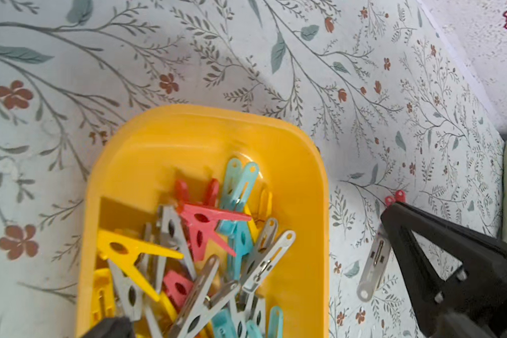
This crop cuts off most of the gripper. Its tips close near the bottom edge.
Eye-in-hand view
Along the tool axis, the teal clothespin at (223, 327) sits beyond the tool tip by 99 mm.
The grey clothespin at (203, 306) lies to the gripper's left.
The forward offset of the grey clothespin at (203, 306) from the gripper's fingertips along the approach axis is 95 mm.
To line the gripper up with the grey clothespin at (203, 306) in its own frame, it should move 60 mm to the left and 107 mm down.
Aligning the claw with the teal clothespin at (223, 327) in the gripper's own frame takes 49 mm to the left and 132 mm down.
